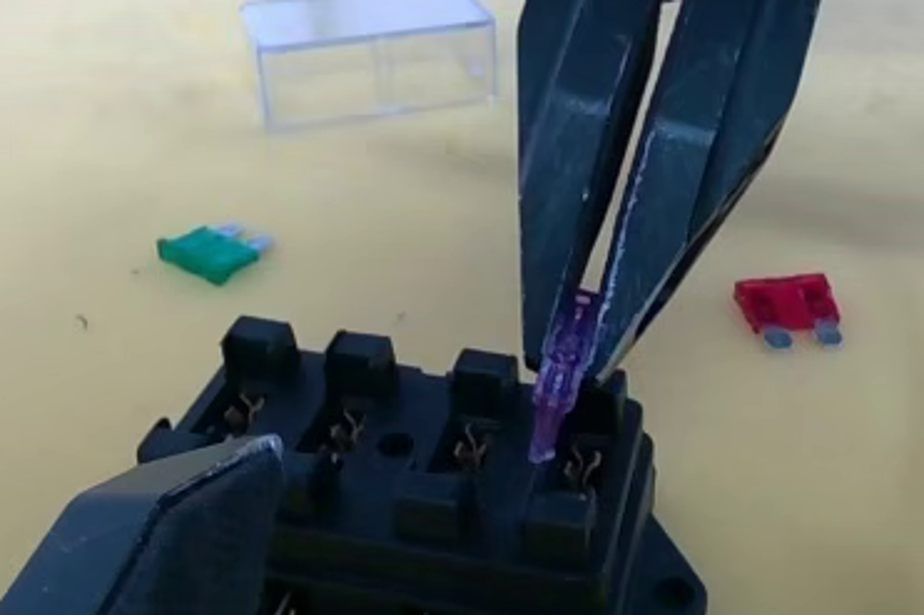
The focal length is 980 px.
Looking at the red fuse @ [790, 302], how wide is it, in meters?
Something like 0.021 meters.
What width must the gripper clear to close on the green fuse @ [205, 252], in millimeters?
About 24 millimeters, judging by the image.
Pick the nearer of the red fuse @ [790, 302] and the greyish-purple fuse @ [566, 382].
I'd say the greyish-purple fuse.
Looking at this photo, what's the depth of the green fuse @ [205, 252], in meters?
Its depth is about 0.222 meters.
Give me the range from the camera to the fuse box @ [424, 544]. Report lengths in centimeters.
It's roughly 12.2 centimeters from the lens.
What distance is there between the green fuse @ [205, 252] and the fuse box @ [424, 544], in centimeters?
About 12.6 centimeters, straight-line.
